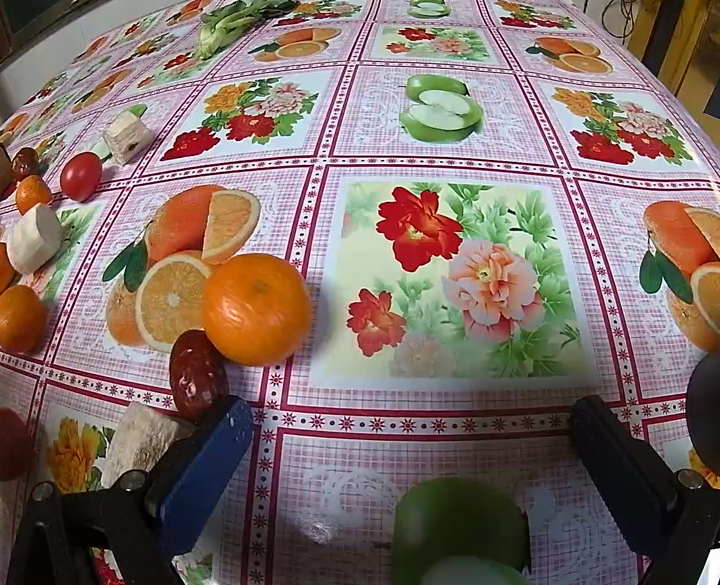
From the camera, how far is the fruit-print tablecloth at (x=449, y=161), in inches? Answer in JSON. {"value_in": 6.8}
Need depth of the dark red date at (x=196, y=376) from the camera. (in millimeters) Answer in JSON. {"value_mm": 108}
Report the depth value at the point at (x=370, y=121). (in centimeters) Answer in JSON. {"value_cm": 19.8}
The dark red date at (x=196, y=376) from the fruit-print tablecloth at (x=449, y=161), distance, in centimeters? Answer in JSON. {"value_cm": 14.5}
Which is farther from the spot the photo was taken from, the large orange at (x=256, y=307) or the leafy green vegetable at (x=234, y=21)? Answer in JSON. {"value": "leafy green vegetable"}
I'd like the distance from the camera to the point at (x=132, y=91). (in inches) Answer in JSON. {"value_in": 11.1}
